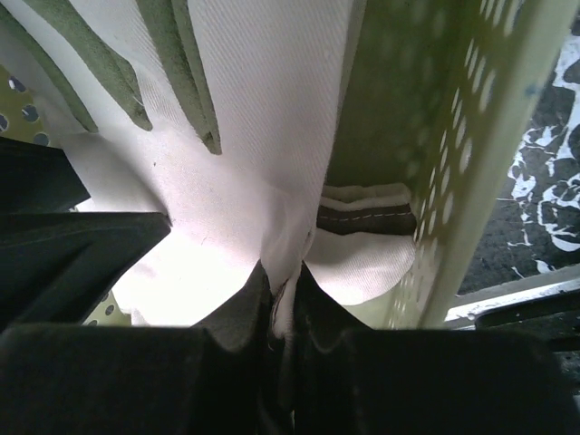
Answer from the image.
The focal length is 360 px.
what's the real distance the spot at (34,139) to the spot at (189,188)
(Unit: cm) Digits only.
9.6
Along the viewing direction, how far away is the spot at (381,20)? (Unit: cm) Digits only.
12.0
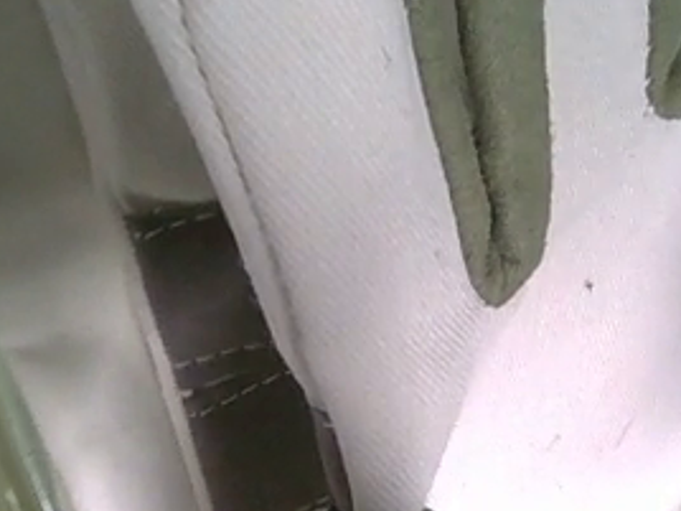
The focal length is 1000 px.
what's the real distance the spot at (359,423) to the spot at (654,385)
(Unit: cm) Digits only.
6.6
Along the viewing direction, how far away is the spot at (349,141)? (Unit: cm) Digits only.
10.5
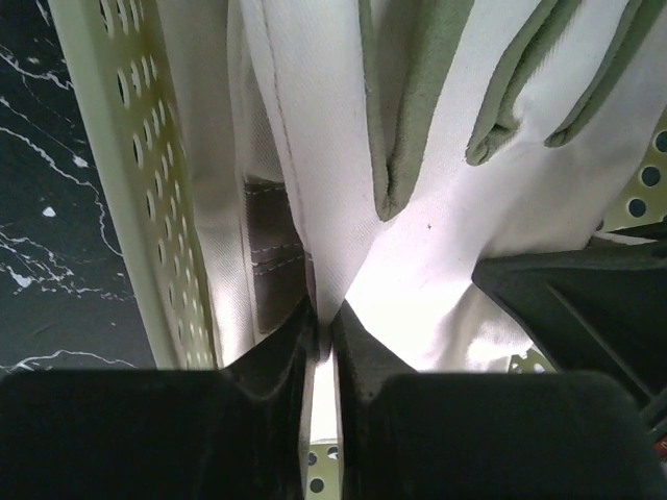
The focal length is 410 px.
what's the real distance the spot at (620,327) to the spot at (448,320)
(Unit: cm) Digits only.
6.8
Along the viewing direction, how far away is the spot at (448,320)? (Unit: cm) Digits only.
18.8
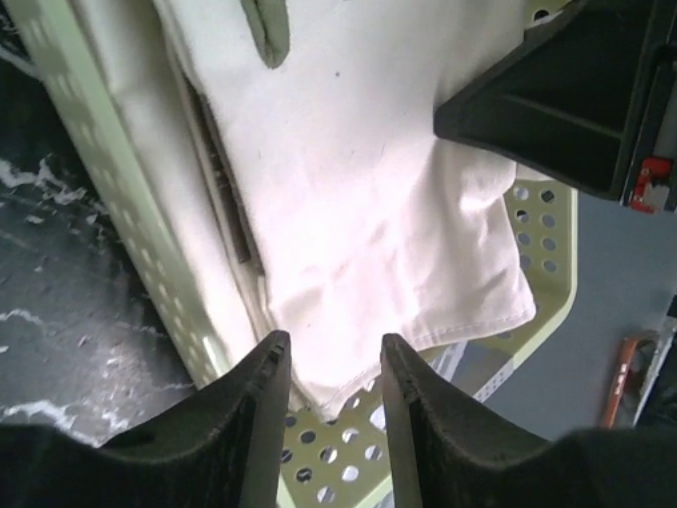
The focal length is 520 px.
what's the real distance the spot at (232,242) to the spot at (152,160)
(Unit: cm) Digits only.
4.2
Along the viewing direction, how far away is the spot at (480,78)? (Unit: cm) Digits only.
20.0
